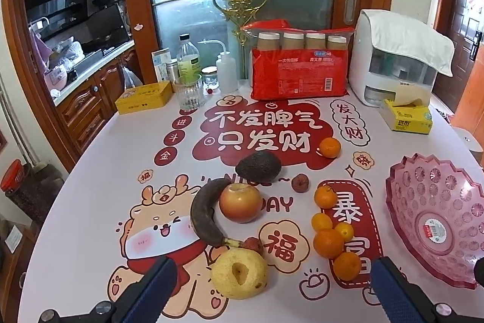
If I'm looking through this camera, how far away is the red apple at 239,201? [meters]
0.344m
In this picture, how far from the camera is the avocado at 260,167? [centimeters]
39.9cm
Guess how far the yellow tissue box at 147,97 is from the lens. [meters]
0.607m
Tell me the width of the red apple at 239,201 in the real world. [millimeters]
64mm
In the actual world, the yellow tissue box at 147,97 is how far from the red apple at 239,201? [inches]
20.8in
